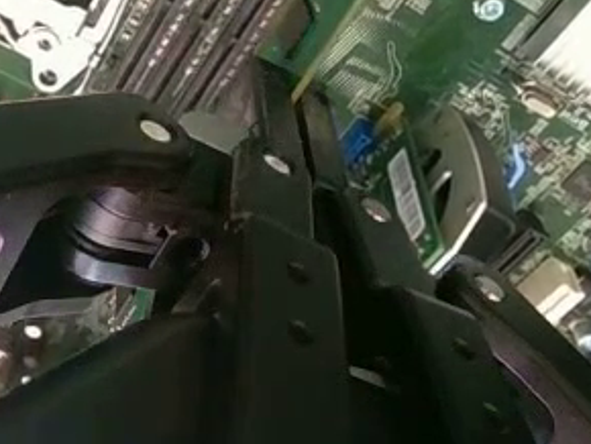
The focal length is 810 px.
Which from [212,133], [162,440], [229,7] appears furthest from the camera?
[229,7]

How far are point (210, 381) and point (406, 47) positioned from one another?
16.0cm

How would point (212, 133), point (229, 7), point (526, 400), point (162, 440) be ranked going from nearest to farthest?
1. point (162, 440)
2. point (526, 400)
3. point (212, 133)
4. point (229, 7)

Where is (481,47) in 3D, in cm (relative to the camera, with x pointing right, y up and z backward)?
(5.1, 4.8, -22.4)

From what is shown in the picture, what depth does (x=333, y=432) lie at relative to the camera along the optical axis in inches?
3.02

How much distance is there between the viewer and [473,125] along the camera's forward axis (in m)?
0.201

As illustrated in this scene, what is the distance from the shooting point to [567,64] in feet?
0.704

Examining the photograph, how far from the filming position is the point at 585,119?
23.9 centimetres

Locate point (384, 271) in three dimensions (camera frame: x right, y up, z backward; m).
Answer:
(0.012, -0.007, -0.117)

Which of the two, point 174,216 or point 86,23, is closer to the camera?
point 174,216

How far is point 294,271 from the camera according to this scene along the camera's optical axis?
0.099 metres

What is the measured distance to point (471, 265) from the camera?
13.2 centimetres

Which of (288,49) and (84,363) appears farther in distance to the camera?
(288,49)

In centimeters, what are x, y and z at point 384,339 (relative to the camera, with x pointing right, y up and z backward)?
(1.1, -1.5, -10.7)

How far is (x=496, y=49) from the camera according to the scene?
225 millimetres

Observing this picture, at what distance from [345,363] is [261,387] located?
13mm

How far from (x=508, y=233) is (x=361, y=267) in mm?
71

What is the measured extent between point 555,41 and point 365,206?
0.103 meters

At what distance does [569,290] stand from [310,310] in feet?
0.610

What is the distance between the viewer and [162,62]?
0.222 metres

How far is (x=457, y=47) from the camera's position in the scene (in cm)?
22.4

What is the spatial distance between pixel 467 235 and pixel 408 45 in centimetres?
6.9

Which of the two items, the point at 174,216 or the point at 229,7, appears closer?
the point at 174,216
